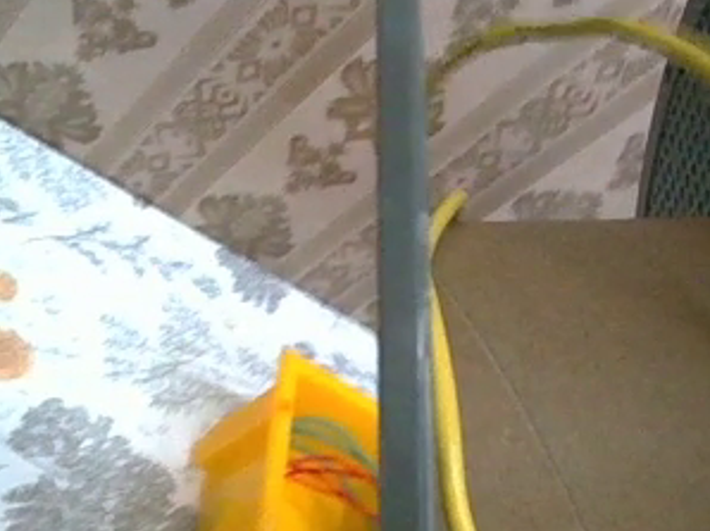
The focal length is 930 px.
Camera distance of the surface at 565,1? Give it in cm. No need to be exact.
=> 47 cm.
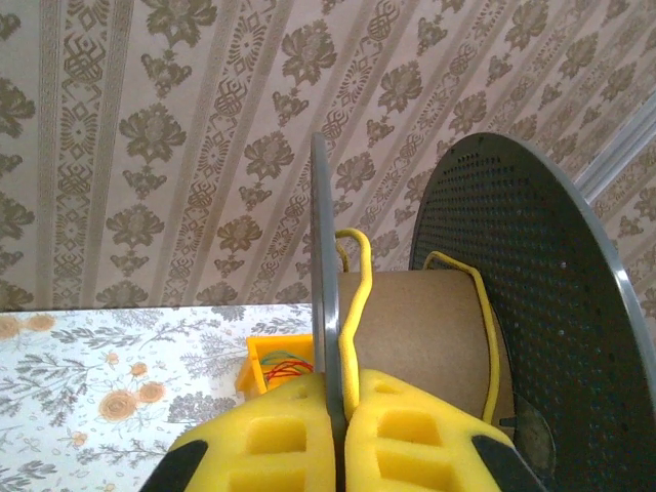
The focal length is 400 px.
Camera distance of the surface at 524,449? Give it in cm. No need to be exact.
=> 12 cm.
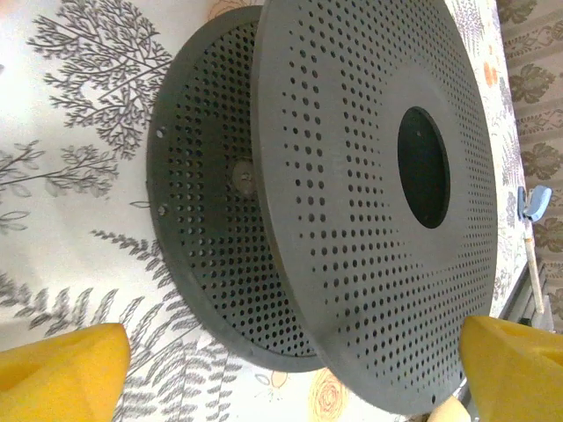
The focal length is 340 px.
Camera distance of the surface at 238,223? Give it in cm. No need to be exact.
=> 15 cm.
